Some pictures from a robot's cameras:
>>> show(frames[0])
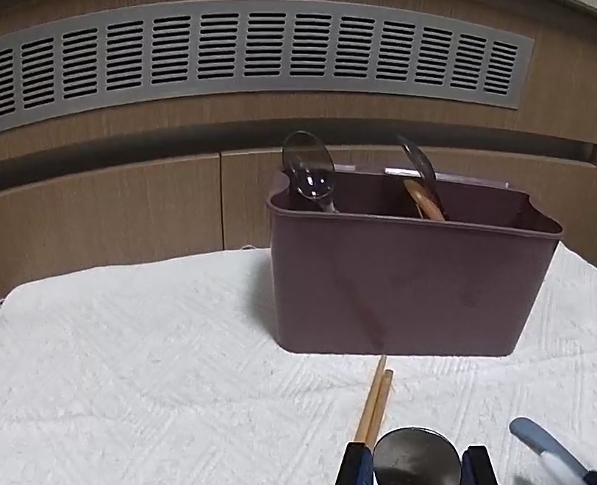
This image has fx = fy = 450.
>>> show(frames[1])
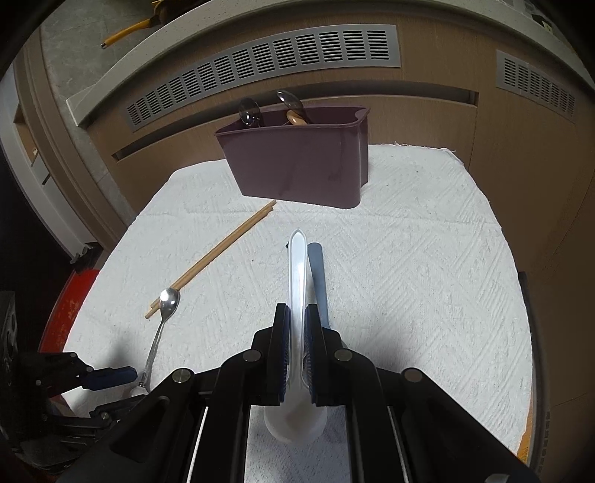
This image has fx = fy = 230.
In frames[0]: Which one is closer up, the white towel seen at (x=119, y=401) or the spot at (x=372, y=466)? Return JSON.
{"value": "spot at (x=372, y=466)"}

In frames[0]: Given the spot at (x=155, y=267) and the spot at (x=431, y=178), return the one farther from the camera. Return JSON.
{"value": "spot at (x=155, y=267)"}

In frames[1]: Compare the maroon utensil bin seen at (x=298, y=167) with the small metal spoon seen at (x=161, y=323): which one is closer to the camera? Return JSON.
{"value": "small metal spoon"}

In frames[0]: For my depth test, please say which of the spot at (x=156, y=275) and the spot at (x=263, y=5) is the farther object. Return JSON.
{"value": "spot at (x=156, y=275)"}

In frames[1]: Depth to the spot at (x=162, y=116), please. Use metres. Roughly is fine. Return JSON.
{"value_m": 0.37}

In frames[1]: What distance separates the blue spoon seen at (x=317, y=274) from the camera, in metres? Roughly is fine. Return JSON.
{"value_m": 0.20}

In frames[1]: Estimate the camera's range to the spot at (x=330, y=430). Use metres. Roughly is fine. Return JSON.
{"value_m": 0.12}

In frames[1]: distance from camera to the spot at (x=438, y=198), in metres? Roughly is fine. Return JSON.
{"value_m": 0.24}

